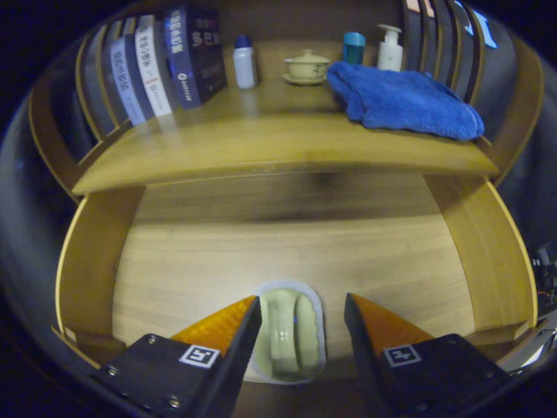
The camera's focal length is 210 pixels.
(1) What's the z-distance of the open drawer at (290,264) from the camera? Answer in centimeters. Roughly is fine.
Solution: Roughly 24 cm from the viewpoint.
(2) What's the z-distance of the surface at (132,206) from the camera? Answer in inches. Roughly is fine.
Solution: 12 in, roughly.
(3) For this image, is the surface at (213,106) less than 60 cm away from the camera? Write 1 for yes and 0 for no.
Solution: 1
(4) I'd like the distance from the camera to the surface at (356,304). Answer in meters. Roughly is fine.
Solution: I'd estimate 0.12 m.
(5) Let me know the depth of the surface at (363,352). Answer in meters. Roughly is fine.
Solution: Looks like 0.07 m.
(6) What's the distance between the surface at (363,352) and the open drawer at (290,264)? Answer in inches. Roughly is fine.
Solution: Just about 7 in.
